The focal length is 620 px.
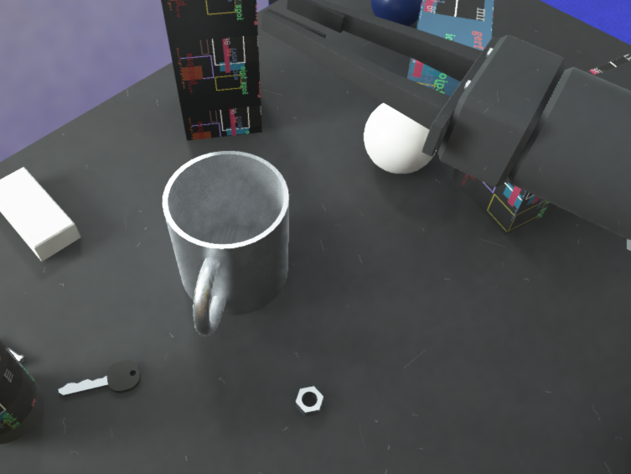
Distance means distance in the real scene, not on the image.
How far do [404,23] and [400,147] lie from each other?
0.201m

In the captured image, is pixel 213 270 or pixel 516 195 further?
pixel 516 195

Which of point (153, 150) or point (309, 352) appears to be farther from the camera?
point (153, 150)

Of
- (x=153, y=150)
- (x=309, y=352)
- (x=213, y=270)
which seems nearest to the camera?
(x=213, y=270)

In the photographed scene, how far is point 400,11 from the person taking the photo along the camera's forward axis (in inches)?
23.91

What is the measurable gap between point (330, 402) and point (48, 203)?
261 mm

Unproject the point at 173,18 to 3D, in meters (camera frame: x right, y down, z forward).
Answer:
(-0.102, -0.156, 0.441)

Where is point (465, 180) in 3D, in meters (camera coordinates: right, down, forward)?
(0.125, -0.047, 0.513)

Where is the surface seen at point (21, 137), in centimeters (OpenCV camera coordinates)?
(-39.4, -13.4, 82.4)

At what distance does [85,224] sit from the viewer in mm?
485

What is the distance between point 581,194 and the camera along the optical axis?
0.295m

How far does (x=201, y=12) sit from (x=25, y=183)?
0.192m

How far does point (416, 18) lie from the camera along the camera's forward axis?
62.1cm

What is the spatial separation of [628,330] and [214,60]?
0.369 meters

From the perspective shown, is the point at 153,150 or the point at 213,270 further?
the point at 153,150

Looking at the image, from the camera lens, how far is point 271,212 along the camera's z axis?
45.2 cm

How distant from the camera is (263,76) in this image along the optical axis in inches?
23.38

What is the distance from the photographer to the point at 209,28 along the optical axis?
45.3 cm

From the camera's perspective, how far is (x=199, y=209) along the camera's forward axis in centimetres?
45.3

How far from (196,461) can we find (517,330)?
24.0 cm

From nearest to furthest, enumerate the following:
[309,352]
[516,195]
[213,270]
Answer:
[213,270] < [309,352] < [516,195]

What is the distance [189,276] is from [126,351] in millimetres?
69

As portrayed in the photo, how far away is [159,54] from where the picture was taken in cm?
92.4
